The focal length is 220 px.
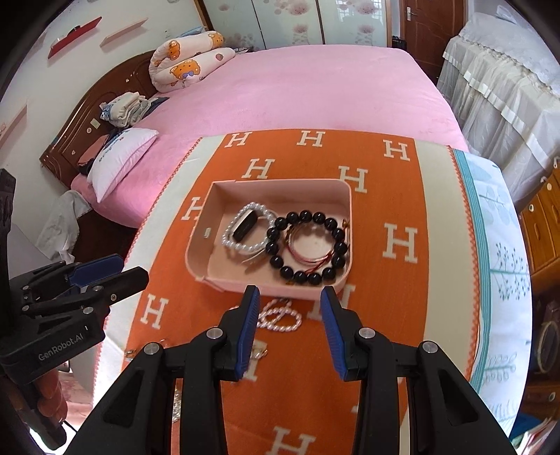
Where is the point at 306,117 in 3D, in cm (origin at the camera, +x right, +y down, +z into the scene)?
(5.2, -38.7, 59.4)

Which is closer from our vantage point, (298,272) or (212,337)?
(212,337)

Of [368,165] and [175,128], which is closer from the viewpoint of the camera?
[368,165]

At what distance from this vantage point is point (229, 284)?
0.665 ft

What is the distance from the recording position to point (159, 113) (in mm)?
973

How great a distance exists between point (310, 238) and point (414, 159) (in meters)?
0.218

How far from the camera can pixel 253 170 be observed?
1.078 ft

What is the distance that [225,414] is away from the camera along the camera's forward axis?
171 millimetres

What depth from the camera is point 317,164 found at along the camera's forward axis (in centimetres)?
30.9

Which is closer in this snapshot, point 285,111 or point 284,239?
point 284,239

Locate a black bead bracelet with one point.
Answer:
(305, 215)

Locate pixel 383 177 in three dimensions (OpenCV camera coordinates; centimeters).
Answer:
(13.5, -9.1, 27.6)

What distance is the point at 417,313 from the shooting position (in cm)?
18.8

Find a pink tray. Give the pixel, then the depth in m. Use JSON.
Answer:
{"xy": [280, 182], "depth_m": 0.245}

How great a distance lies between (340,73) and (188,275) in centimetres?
104.3

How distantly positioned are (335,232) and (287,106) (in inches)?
24.82

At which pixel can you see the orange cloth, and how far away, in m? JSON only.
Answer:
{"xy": [378, 298], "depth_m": 0.206}

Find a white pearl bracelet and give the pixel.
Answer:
(231, 242)

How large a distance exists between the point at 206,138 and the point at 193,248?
31.3 cm

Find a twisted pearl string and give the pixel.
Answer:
[280,319]

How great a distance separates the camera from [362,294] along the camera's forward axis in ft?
0.693

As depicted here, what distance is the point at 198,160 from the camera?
14.88 inches
